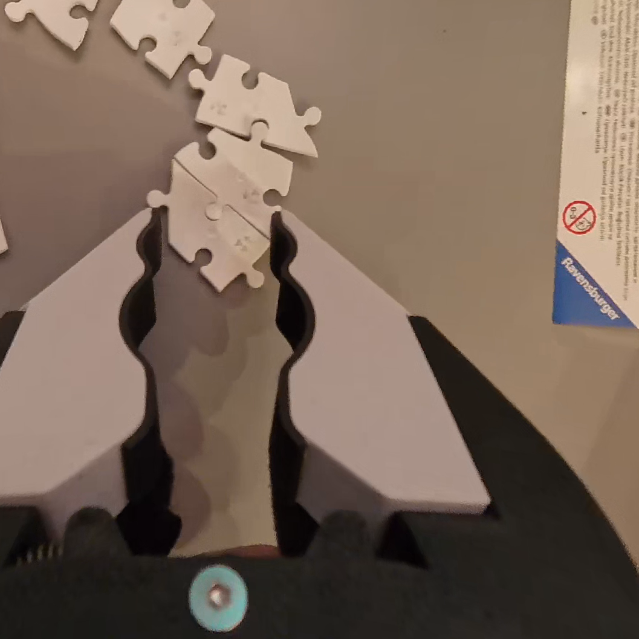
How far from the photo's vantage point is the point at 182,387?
15.5cm

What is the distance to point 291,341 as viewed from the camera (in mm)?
112

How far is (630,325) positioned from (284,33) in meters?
0.160

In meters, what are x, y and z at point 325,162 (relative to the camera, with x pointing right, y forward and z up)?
(0.000, 0.161, 0.053)

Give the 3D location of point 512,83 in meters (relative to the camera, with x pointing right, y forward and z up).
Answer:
(0.064, 0.179, 0.083)

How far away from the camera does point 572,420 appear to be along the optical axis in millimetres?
200

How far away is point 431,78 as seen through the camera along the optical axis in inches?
6.68

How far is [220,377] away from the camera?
15.9 cm

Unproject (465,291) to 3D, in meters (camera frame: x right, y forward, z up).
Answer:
(0.047, 0.182, 0.011)

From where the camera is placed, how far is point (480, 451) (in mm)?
78

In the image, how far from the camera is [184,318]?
0.153m

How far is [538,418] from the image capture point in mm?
196

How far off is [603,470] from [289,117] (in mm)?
166

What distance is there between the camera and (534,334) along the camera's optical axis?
0.192 m

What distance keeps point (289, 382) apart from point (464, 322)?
0.378 feet
